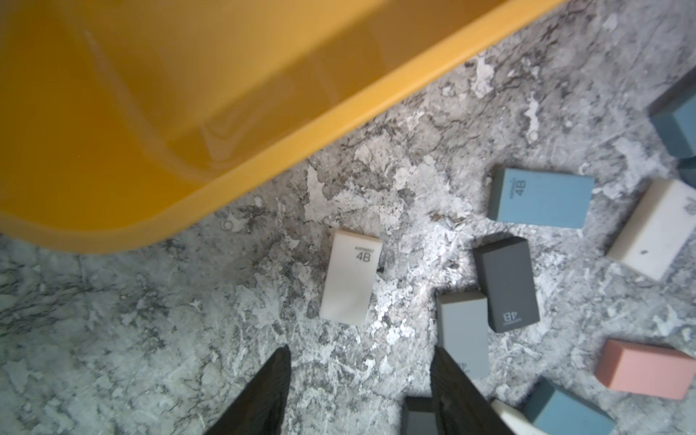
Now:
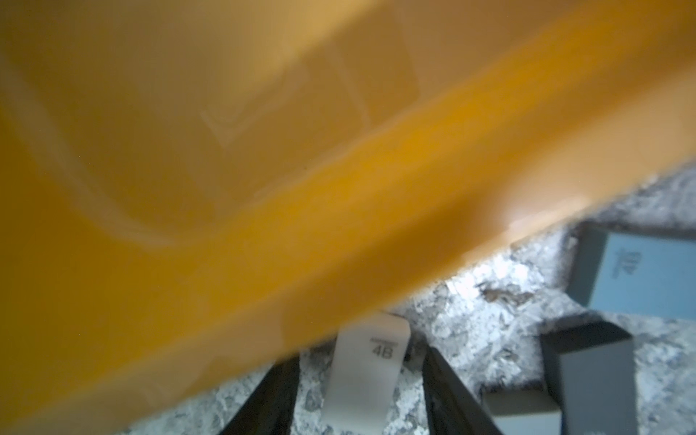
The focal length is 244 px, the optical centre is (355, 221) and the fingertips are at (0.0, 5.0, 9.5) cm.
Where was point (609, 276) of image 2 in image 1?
[507, 197]
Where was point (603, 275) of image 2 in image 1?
[504, 197]
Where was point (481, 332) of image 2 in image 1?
[432, 248]
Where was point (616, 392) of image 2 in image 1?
[521, 281]
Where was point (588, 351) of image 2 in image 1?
[500, 250]
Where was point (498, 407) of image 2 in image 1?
[446, 299]
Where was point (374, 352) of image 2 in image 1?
[357, 258]
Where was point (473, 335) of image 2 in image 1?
[427, 250]
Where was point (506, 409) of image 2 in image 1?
[451, 299]
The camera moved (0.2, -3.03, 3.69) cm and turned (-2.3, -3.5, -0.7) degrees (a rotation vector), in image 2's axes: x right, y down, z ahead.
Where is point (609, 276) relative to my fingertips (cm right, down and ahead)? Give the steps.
In image 1: (507, 197)
Lens distortion: small
Corrected for the turn = (507, 197) rotated by (2.3, 3.5, 0.7) degrees = (530, 188)
Disparity in y = 188 - 276 = -88 px
Pixels from centre = 188 - 221 = -33 px
Depth = (focal length * move down - pixels from centre * move ahead) / disparity = (244 * (-3.03) - (-33) * 3.69) / (-88) = (-739.32 - (-121.77)) / (-88) = -617.55 / (-88) = 7.0 cm
Right of the camera = (x - centre x) * depth / focal length = (609 - 355) * 7.0 / 244 = 7.3 cm
Down from the camera = (y - centre y) * depth / focal length = (276 - 221) * 7.0 / 244 = 1.6 cm
Offset = (right, down, depth) - fingertips = (7.3, 1.6, 7.0) - (0.0, 5.0, 9.5) = (7.3, -3.4, -2.5) cm
Is that point where the fingertips would close? no
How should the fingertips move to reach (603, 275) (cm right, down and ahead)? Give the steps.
In image 1: (504, 197)
Lens distortion: small
Corrected for the turn = (504, 197) rotated by (2.3, 3.5, 0.7) degrees = (526, 188)
Disparity in y = 188 - 275 = -87 px
Pixels from centre = 188 - 221 = -33 px
Depth = (focal length * move down - pixels from centre * move ahead) / disparity = (244 * (-3.03) - (-33) * 3.69) / (-87) = (-739.32 - (-121.77)) / (-87) = -617.55 / (-87) = 7.1 cm
Right of the camera = (x - centre x) * depth / focal length = (603 - 355) * 7.1 / 244 = 7.2 cm
Down from the camera = (y - centre y) * depth / focal length = (275 - 221) * 7.1 / 244 = 1.6 cm
Offset = (right, down, depth) - fingertips = (7.2, 1.6, 7.1) - (0.0, 5.0, 9.5) = (7.2, -3.4, -2.4) cm
Is that point where the fingertips would close? no
